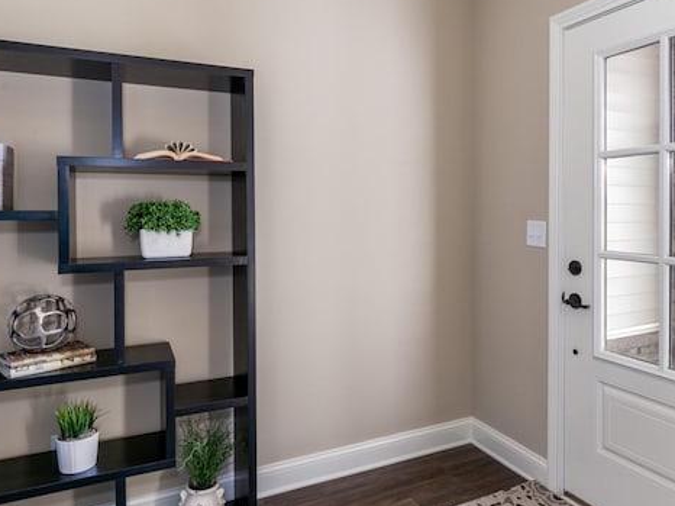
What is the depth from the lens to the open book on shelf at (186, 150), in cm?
192.6
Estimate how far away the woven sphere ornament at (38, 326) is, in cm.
179.7
